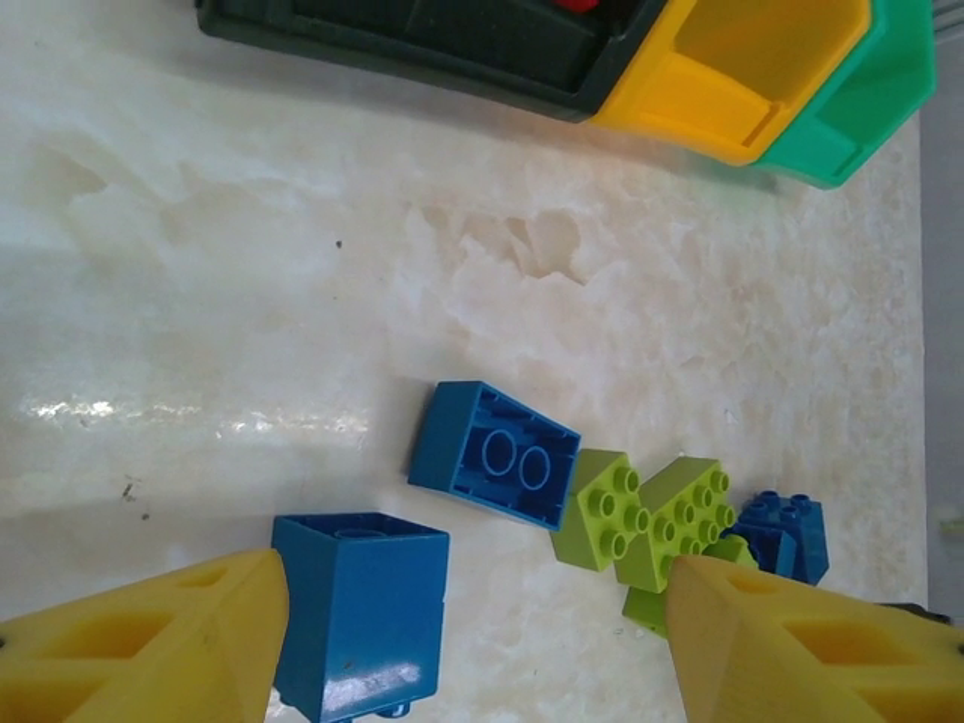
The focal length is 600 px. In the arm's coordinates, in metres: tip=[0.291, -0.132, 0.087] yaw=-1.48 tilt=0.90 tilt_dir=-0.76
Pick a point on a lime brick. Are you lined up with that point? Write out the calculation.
Lime brick: pixel (604, 518)
Spot straight below the gripper: (327, 538)
Error right in the picture ≈ 0.104 m
Error up in the picture ≈ -0.006 m, after correcting for the viewing angle (in raw pixels, the point is above the landing spot)
Picture right, in the arm's axes = (cos(yaw), sin(yaw)) = (cos(-1.48), sin(-1.48)) = (0.091, -0.996)
Picture up, in the arm's axes = (-sin(yaw), cos(yaw)) = (0.996, 0.091)
Move = error right · picture right + error up · picture up = 0.104 · (0.091, -0.996) + (-0.006) · (0.996, 0.091) = (0.003, -0.104) m
New position = tip + move = (0.291, -0.132) + (0.003, -0.104) = (0.294, -0.236) m
Length of the move = √(0.003² + (-0.104)²) = 0.104 m
Lined up (within 0.02 m)? 0.104 ≥ 0.02, so no
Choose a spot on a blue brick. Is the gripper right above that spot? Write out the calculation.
Blue brick: pixel (487, 451)
Spot straight below the gripper: (327, 538)
Error right in the picture ≈ 0.057 m
Error up in the picture ≈ 0.017 m
Picture right, in the arm's axes = (cos(yaw), sin(yaw)) = (cos(-1.48), sin(-1.48)) = (0.091, -0.996)
Picture up, in the arm's axes = (-sin(yaw), cos(yaw)) = (0.996, 0.091)
Move = error right · picture right + error up · picture up = 0.057 · (0.091, -0.996) + 0.017 · (0.996, 0.091) = (0.022, -0.055) m
New position = tip + move = (0.291, -0.132) + (0.022, -0.055) = (0.313, -0.187) m
Length of the move = √(0.022² + (-0.055)²) = 0.059 m
Lined up (within 0.02 m)? 0.059 ≥ 0.02, so no
